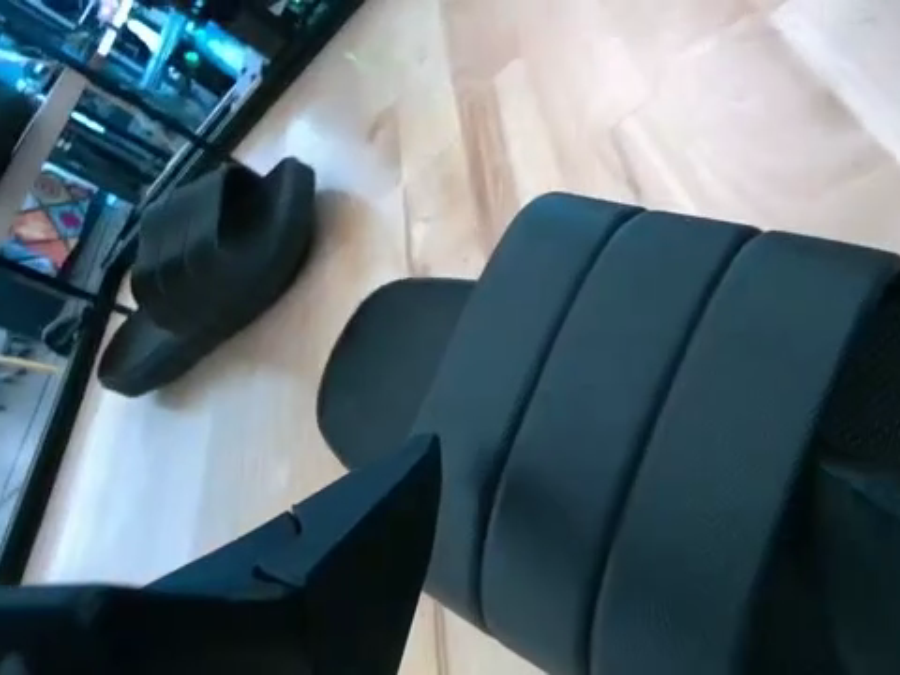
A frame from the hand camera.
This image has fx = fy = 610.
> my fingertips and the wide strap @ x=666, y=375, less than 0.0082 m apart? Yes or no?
no
